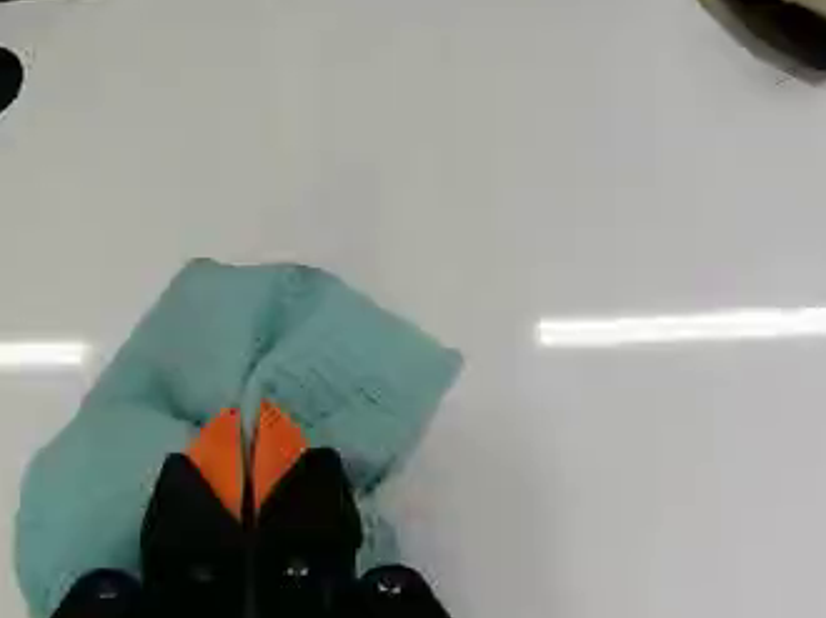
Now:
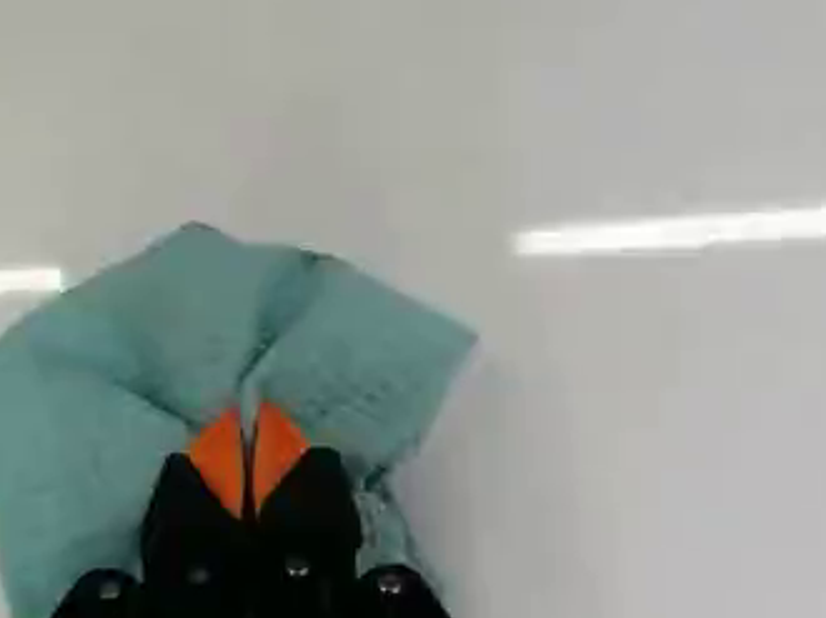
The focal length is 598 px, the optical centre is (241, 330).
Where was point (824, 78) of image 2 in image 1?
[778, 240]
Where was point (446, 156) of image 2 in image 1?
[465, 295]
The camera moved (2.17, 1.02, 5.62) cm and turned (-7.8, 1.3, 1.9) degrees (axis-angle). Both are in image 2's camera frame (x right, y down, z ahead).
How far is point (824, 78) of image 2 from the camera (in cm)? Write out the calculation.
Same point in image 1: (778, 240)
Lens distortion: too large to triangulate
Depth: about 26.0 cm
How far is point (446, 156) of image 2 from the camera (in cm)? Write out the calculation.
Same point in image 1: (465, 295)
Lens distortion: small
Without the rotation = (465, 295) rotated by (7.8, -1.3, -1.9) degrees = (451, 205)
Shift in y = 205 - 156 = 49 px
Pixels from centre = 205 - 330 = -125 px
Depth = (focal length * move down - pixels from centre * move ahead) / shift = (598 * 1.02 - (-125) * 5.62) / 49 = (609.96 - (-702.5)) / 49 = 1312.46 / 49 = 26.8 cm
